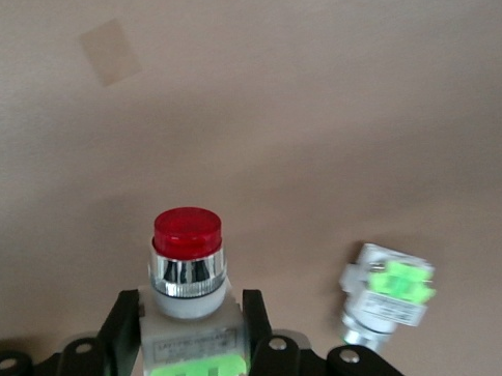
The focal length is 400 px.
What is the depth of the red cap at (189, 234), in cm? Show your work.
True span ≈ 2.2 cm
Edge pixels: (155, 234), (220, 234)
Span in the image = 220 − 155 = 65 px
Distance = focal length × true span / span in the image = 400 × 2.2 / 65 = 13.5 cm
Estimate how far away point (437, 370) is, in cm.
26.9
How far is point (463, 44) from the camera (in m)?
0.21
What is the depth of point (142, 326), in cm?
14.1
